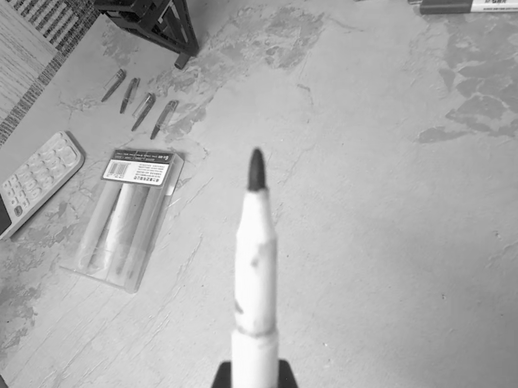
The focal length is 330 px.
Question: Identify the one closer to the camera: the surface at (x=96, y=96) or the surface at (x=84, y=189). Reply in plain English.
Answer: It looks like the surface at (x=84, y=189) is nearer.

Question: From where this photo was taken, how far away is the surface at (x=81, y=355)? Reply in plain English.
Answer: About 30.9 cm.

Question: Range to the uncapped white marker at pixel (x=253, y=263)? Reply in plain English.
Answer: Roughly 6.6 cm.

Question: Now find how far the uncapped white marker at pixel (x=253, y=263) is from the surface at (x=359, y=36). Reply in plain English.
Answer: About 33.6 cm.

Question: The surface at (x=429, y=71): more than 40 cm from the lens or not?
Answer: nope

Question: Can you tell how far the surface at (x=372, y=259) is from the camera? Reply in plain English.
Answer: I'd estimate 25.1 cm.

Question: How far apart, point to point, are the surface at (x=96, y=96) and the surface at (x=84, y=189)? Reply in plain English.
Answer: It comes to 14.5 cm.

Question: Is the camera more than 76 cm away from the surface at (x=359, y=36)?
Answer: nope

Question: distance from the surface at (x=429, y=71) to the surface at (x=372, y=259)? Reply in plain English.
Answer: The distance is about 16.7 cm.

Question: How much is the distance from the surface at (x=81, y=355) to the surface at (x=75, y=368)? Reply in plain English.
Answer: Around 1.1 cm.

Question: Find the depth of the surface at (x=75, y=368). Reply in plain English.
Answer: The depth is 30.5 cm.

